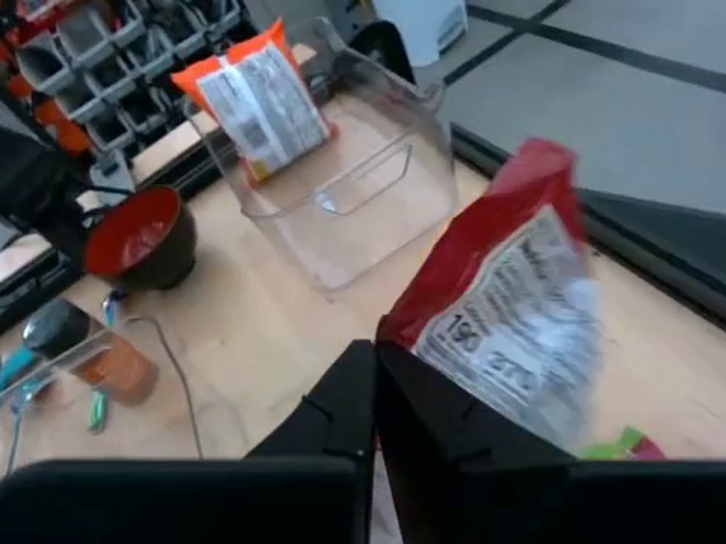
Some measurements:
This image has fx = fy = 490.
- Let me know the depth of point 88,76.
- approximately 1772 millimeters
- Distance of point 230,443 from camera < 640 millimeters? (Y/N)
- Y
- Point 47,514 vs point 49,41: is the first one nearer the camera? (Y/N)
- Y
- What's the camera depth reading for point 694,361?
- approximately 284 millimeters
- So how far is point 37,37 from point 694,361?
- approximately 2163 millimeters
